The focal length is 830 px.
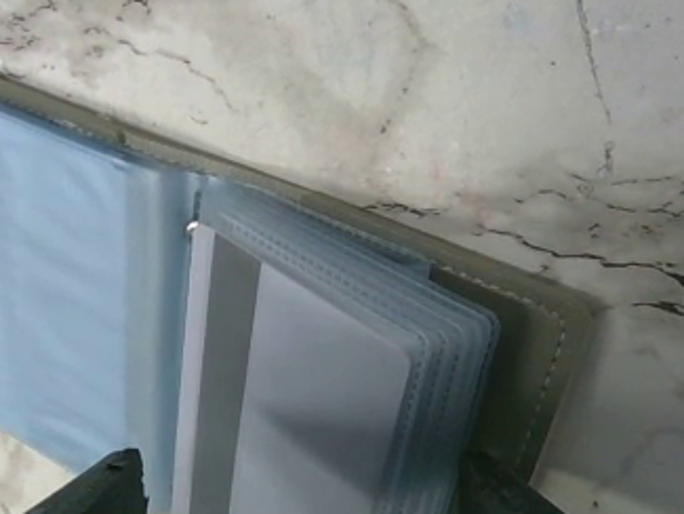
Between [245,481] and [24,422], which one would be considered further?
[24,422]

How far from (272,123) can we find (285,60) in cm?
1.2

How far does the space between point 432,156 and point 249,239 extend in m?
0.036

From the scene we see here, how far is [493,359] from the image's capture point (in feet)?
0.483

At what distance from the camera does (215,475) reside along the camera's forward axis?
177 millimetres

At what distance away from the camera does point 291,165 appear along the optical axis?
16.1cm

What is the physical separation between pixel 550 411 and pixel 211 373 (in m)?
0.068

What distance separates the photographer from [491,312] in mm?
137

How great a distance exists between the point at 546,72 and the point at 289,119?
1.94 inches

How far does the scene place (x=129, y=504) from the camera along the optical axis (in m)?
0.132

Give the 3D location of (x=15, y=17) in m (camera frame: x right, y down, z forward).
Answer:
(-0.072, -0.052, 0.187)

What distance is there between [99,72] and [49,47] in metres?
0.015

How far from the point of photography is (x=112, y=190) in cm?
17.2

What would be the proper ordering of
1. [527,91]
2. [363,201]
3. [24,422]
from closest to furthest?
1. [527,91]
2. [363,201]
3. [24,422]

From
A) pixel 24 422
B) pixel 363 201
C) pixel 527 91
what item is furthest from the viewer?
pixel 24 422

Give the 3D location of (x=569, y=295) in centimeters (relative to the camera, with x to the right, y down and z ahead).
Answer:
(3.8, 0.7, 13.8)

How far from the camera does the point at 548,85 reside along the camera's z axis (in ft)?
0.431

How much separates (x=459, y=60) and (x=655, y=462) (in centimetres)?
7.6

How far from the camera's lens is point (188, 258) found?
175 millimetres

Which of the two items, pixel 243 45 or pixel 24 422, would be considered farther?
pixel 24 422

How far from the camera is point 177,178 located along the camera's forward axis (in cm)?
16.8

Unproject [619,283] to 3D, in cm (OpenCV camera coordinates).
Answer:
(4.5, 0.4, 13.5)
